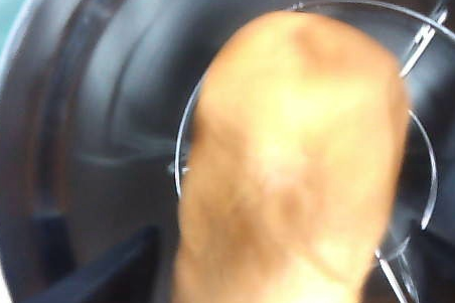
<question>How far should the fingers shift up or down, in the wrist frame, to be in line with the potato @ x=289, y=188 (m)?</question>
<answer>up by 0.026 m</answer>
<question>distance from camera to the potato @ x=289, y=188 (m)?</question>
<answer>approx. 0.096 m</answer>
